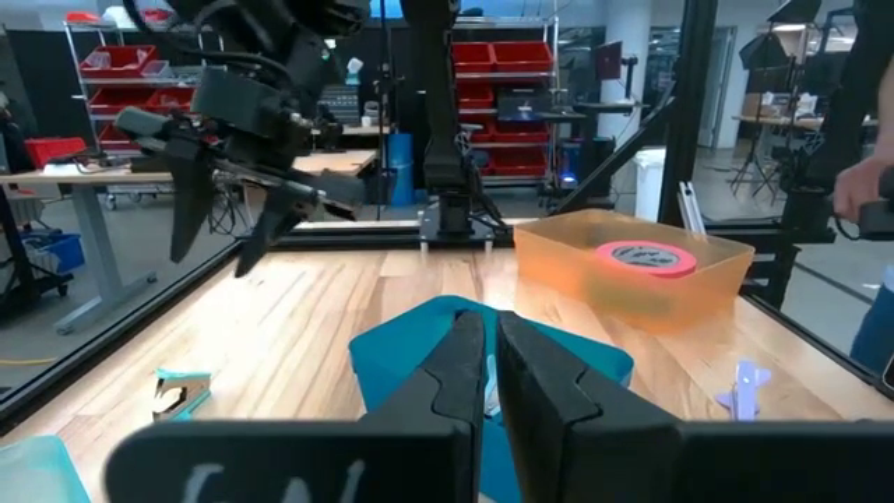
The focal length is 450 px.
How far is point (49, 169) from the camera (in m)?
2.026
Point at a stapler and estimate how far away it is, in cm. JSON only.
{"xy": [182, 386], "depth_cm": 39.2}
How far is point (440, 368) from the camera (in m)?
0.075
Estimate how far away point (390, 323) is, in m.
0.380
